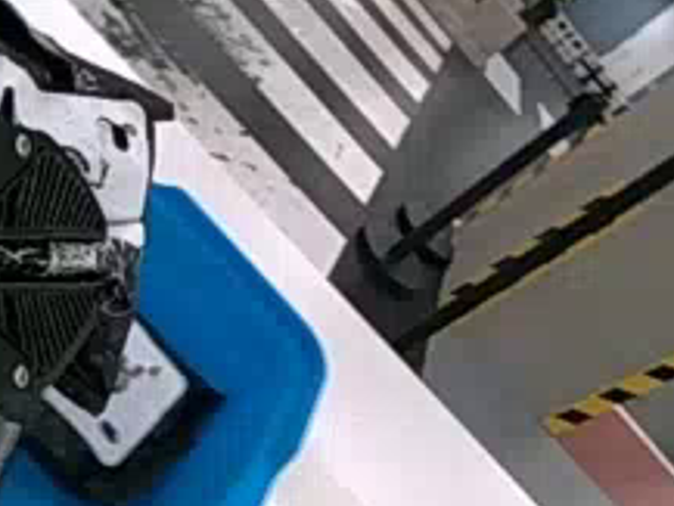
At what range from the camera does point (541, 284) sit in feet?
8.019

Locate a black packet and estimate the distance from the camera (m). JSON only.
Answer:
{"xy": [72, 259], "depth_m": 0.173}

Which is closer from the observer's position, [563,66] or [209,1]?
[209,1]

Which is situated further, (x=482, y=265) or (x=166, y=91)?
(x=482, y=265)

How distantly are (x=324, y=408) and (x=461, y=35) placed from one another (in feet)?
22.690

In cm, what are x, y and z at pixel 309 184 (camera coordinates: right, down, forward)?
(-10.2, -24.3, 239.8)

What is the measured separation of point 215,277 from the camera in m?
0.328

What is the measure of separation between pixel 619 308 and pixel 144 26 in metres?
1.890

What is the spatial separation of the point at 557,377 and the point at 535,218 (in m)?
0.611

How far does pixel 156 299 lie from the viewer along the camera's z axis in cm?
33.2

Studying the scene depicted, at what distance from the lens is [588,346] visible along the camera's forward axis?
2.496 m

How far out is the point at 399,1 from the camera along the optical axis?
18.155 ft

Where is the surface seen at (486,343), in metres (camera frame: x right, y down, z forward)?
(0.569, 0.347, 2.599)

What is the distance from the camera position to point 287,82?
2.786m

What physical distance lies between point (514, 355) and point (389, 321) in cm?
61.2

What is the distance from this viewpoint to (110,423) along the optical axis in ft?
0.913

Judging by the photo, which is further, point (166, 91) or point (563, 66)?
point (563, 66)

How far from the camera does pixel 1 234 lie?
142mm
